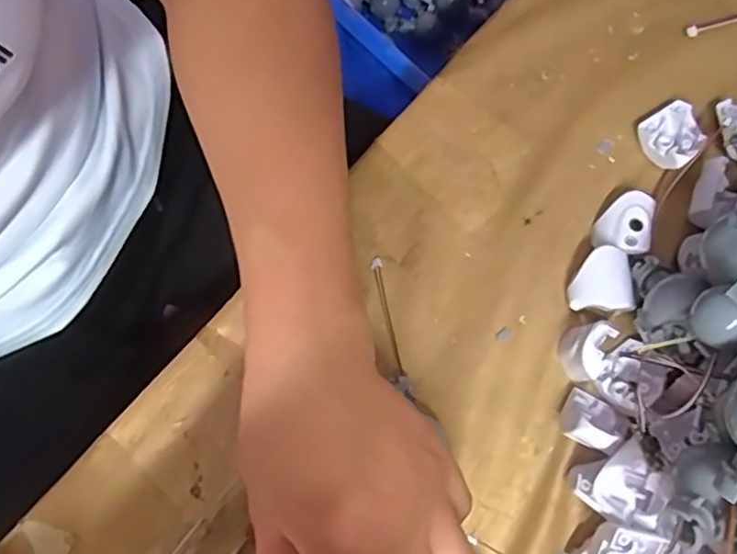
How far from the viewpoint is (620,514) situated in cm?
28.5

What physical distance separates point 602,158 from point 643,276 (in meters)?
0.070

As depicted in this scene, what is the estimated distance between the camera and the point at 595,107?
0.356 meters

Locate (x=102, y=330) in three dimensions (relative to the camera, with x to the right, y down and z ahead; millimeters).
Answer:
(-165, 33, 420)

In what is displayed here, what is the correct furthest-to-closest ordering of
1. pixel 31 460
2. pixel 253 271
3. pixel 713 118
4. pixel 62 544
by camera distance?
pixel 31 460, pixel 713 118, pixel 62 544, pixel 253 271

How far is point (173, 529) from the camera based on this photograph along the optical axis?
12.29 inches

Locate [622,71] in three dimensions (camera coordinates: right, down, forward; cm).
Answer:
(14.0, -11.3, 36.3)

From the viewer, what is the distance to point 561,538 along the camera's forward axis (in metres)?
0.307

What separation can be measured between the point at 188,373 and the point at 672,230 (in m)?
0.257

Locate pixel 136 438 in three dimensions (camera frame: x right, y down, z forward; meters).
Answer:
(-0.111, 0.078, 0.324)

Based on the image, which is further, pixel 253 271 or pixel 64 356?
pixel 64 356

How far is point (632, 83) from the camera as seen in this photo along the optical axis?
0.360 meters

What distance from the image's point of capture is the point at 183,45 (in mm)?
286

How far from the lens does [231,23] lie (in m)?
0.274

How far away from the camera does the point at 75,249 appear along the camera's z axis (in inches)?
14.73

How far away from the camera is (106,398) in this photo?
411 mm

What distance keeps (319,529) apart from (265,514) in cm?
2.6

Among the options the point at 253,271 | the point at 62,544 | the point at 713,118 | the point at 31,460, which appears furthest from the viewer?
the point at 31,460

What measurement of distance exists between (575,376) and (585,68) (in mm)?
170

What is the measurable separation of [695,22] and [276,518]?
0.333 meters

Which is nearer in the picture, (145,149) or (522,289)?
(522,289)

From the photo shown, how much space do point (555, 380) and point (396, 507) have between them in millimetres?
129
